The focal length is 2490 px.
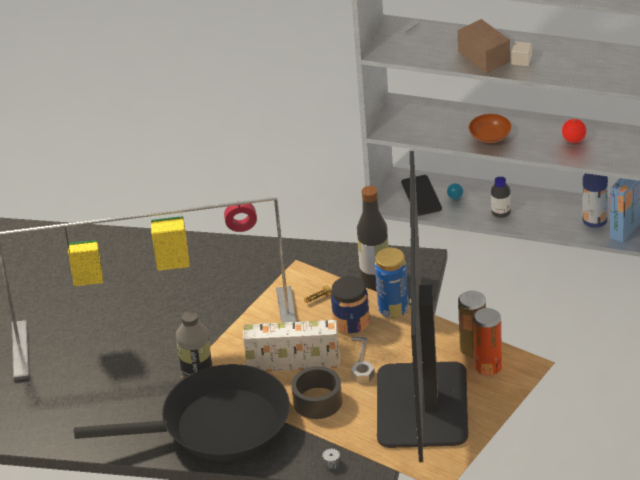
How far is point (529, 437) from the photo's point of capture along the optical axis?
584.5 centimetres

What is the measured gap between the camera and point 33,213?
6.598 meters

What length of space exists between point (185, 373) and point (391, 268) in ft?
1.456

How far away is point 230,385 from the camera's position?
4.747 m

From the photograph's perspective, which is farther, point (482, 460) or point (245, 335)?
point (482, 460)

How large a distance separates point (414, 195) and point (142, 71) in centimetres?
264.6

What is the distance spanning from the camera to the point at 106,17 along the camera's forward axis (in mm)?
7256

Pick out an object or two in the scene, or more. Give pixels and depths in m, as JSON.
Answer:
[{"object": "monitor", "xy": [435, 375], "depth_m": 4.595}, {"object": "bottle", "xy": [193, 345], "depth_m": 4.710}]

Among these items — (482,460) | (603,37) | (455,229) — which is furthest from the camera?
(603,37)

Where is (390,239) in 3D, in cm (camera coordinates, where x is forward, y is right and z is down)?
(641.9, 18.2, -0.1)

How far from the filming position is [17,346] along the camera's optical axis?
15.978 ft

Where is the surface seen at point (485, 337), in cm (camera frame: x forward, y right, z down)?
(466.4, 31.0, 18.3)

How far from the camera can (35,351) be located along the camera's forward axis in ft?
15.998

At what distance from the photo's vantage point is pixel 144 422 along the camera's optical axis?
182.28 inches

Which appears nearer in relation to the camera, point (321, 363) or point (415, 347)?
point (415, 347)

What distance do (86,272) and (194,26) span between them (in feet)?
8.289

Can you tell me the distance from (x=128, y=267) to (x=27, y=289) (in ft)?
0.683

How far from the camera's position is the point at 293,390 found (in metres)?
4.672
